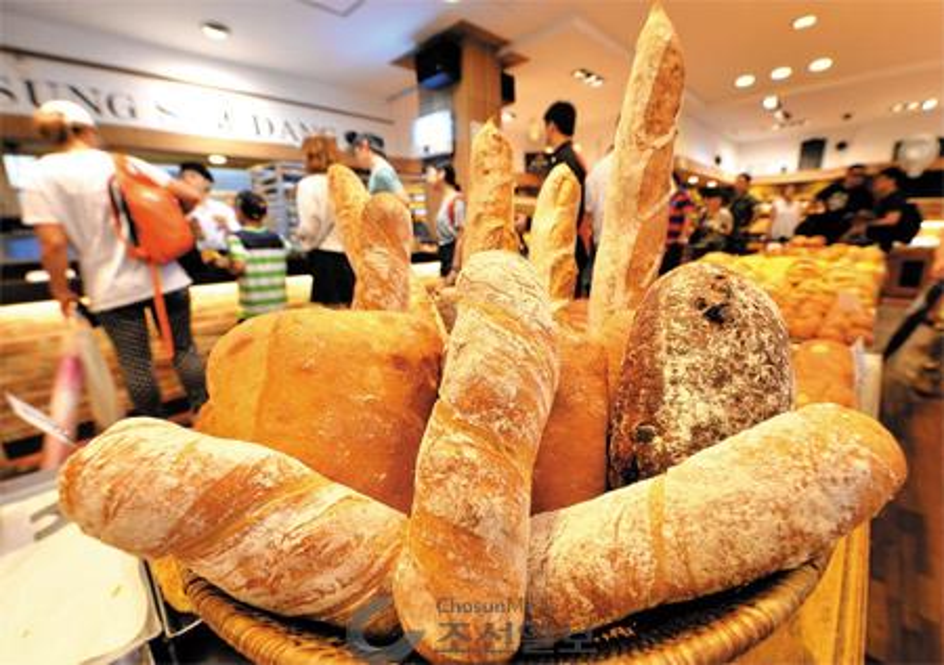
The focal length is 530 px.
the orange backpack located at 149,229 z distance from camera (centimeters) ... 197
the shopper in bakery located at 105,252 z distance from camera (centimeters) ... 200
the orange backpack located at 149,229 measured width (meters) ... 0.25
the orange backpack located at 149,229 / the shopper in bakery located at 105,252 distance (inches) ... 8
